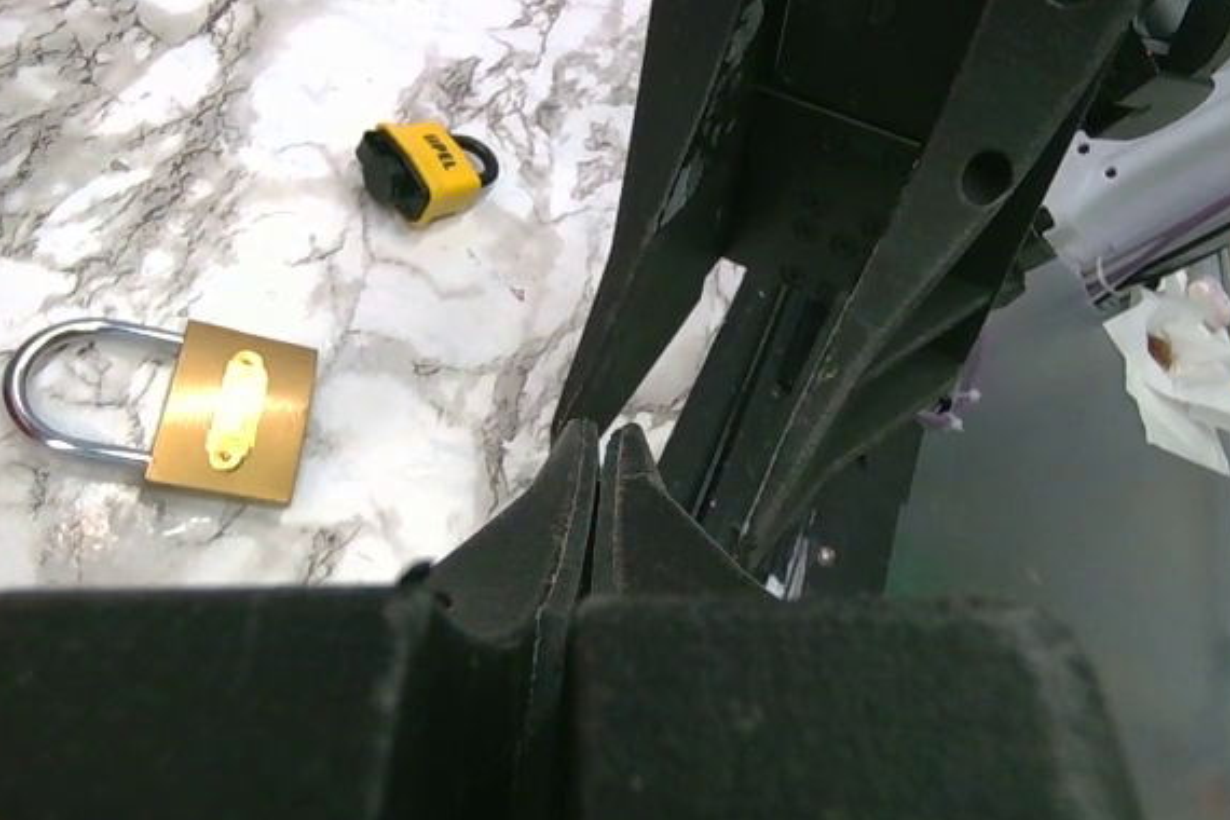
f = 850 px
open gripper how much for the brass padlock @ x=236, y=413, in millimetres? 55
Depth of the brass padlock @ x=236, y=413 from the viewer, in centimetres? 31.9
